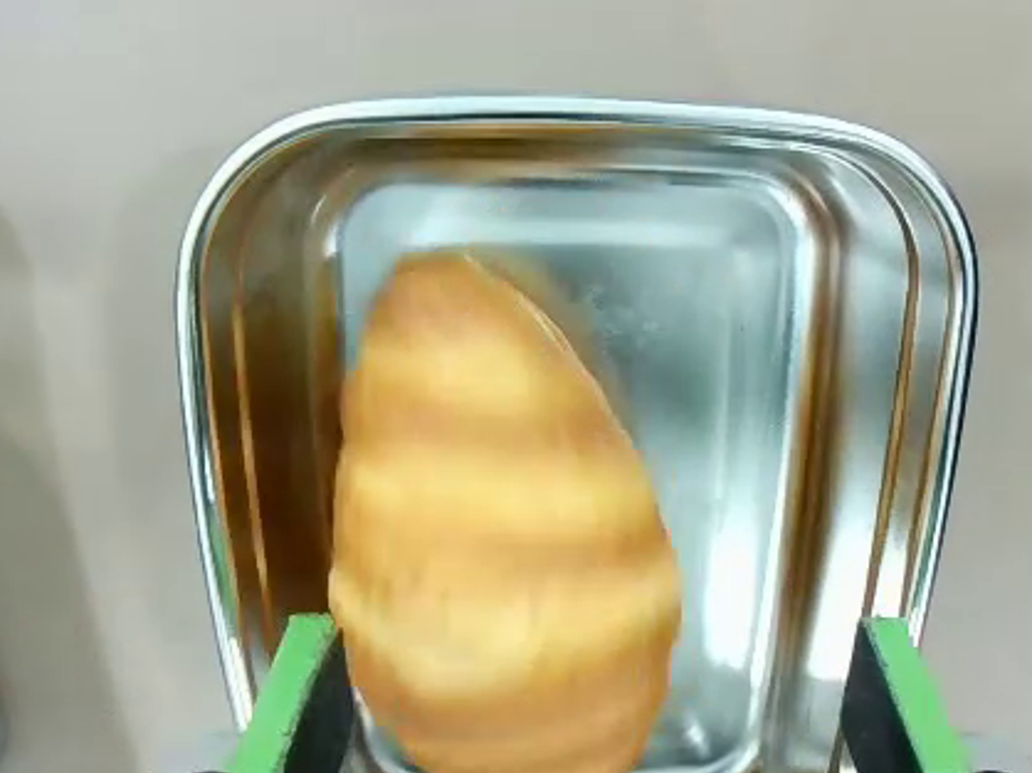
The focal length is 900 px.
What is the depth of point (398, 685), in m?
0.141
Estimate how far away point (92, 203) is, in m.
0.172
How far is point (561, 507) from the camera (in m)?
0.141
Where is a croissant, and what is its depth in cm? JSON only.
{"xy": [507, 556], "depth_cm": 13.9}
